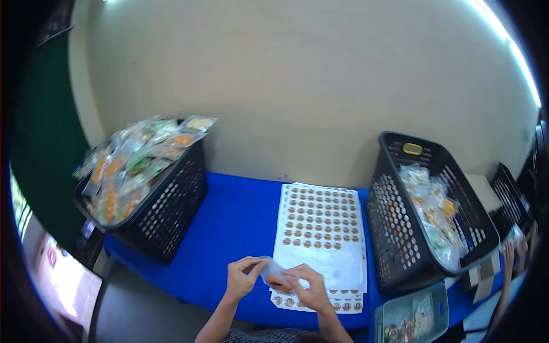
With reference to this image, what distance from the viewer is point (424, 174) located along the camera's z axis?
0.588 m

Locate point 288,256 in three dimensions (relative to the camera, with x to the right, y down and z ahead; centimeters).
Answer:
(3.3, 31.9, 55.9)

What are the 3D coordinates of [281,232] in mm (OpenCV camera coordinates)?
(8, 255, 643)

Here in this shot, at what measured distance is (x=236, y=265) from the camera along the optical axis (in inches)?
11.51

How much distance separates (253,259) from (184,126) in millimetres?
559

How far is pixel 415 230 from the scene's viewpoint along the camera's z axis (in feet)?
0.944

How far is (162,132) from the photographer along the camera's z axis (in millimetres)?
550

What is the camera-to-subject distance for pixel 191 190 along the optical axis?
59.1cm

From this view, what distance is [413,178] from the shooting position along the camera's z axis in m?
0.609

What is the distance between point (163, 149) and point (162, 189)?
14.4cm

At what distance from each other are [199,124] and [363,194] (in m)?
0.793

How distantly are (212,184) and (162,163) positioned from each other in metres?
0.378

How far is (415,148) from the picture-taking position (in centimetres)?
57.3

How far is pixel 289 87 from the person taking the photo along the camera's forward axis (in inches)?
26.37

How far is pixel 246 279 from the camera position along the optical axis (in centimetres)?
28.2

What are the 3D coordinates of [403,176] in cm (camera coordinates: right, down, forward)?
(53.9, 4.6, 62.0)
